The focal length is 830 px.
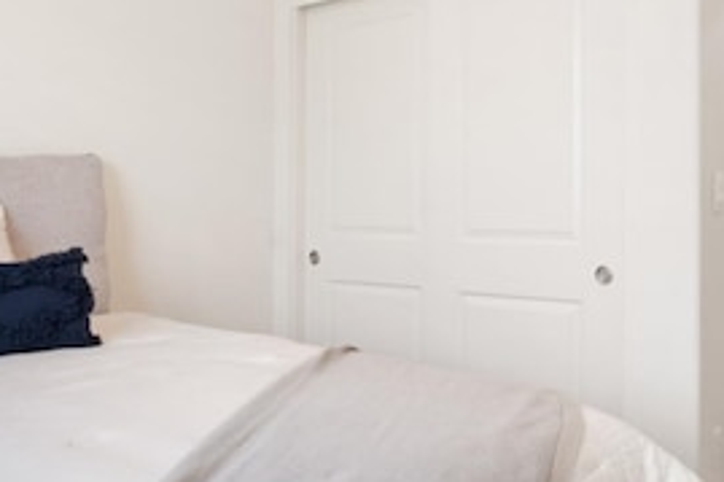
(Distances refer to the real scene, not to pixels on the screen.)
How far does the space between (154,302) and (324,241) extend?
2.45 ft

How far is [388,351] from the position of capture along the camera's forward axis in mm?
3336

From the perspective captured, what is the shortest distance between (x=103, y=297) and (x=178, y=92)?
97 centimetres

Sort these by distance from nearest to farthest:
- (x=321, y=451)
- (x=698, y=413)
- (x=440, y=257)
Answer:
(x=321, y=451) → (x=698, y=413) → (x=440, y=257)

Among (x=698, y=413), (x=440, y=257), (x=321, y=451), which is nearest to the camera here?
(x=321, y=451)

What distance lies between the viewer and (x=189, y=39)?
3.30 meters

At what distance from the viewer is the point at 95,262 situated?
2.72 meters

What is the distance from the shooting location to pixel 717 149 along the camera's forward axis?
248cm

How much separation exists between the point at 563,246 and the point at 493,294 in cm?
34

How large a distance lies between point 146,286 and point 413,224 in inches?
41.5

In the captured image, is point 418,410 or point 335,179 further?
point 335,179

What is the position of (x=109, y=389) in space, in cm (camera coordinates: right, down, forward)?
(-52, 30, 176)

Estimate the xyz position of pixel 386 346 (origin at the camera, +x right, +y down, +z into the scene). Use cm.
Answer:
(10, 41, 333)

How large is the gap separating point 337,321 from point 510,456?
2.19 meters

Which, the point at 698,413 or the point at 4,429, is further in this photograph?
the point at 698,413

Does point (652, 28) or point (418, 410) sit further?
point (652, 28)

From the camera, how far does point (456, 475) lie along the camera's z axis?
4.15 feet

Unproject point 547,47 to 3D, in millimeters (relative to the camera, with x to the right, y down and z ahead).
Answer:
(625, -654, 2712)

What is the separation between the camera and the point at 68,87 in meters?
2.93

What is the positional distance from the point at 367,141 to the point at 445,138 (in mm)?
433

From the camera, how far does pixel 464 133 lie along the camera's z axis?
2981mm

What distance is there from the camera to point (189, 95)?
3.32 meters

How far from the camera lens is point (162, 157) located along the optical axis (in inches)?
128
